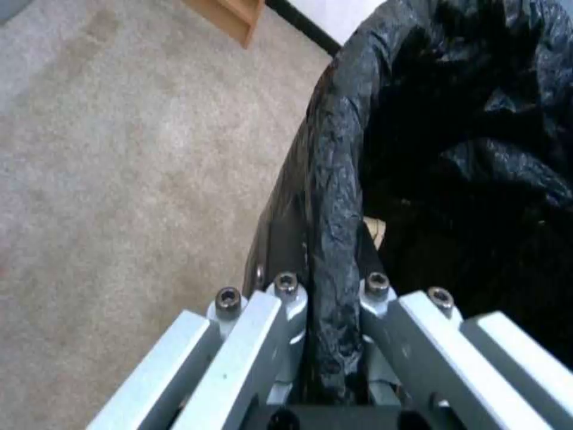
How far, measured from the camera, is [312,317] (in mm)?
86

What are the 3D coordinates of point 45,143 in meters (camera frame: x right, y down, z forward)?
(-0.362, -0.079, 0.434)

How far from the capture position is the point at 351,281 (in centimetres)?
8.7

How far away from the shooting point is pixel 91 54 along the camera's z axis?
55.6 centimetres

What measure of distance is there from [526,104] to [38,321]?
0.481 meters

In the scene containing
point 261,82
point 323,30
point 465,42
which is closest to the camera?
point 465,42

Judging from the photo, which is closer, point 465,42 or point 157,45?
point 465,42

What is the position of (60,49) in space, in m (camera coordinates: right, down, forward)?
(-0.410, -0.224, 0.525)

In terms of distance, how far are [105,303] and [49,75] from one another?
0.329m

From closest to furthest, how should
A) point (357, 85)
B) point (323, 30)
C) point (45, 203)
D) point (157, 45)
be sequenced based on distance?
point (357, 85) < point (45, 203) < point (157, 45) < point (323, 30)

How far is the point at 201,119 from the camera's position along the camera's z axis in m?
0.632

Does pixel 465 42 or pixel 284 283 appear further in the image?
pixel 465 42

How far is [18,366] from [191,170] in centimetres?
32.3

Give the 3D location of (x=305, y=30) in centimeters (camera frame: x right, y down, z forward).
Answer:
(7.2, -54.1, 115.0)

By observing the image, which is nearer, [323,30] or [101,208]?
[101,208]

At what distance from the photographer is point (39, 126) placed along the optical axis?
44.2 centimetres

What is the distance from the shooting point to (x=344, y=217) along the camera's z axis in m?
0.094

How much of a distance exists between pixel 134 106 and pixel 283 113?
386 mm

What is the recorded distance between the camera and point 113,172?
47.0 cm

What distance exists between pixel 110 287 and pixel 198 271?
12.3 cm

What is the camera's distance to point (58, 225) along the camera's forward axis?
393 mm

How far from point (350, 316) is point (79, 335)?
1.277 ft

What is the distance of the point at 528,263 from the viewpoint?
208 mm
